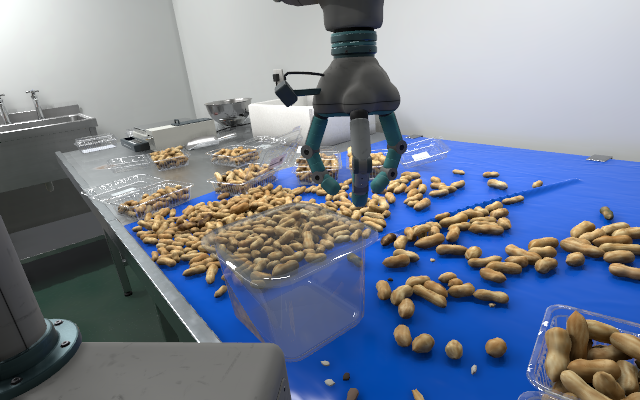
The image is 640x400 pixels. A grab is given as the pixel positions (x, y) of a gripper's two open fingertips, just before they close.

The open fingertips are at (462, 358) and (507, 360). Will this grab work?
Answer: No

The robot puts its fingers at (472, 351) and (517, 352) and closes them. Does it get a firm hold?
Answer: Yes

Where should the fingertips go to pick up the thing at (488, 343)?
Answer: [[471, 356], [519, 350]]

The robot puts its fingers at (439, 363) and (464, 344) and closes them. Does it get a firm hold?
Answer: Yes

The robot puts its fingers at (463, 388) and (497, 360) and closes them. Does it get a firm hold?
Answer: No

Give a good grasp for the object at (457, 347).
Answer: [[442, 364], [465, 346]]

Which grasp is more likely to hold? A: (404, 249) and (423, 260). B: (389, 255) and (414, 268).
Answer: B

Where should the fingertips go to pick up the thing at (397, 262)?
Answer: [[386, 254], [415, 269]]

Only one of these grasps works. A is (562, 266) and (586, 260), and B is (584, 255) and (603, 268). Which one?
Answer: A

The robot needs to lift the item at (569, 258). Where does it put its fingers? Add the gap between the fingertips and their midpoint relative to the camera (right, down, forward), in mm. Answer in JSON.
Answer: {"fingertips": [[564, 258], [585, 270]], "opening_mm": 35, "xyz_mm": [348, 88, 529]}

